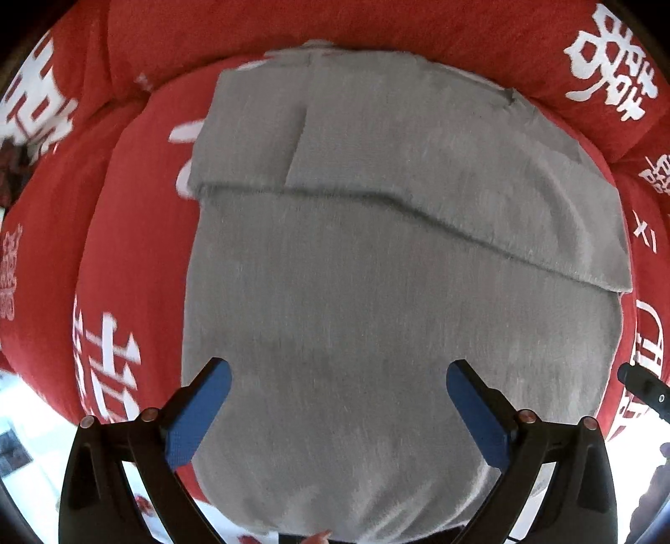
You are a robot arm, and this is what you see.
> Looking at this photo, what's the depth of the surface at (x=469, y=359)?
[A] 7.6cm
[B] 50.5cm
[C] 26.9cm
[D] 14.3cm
D
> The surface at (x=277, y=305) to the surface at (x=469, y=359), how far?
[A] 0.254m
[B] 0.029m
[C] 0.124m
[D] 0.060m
C
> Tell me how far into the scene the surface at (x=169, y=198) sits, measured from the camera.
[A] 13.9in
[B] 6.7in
B
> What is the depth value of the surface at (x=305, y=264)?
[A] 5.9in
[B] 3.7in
A
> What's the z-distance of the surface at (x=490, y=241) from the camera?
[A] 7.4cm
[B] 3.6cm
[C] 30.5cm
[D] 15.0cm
D
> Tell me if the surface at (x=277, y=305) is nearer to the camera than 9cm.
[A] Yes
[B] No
B
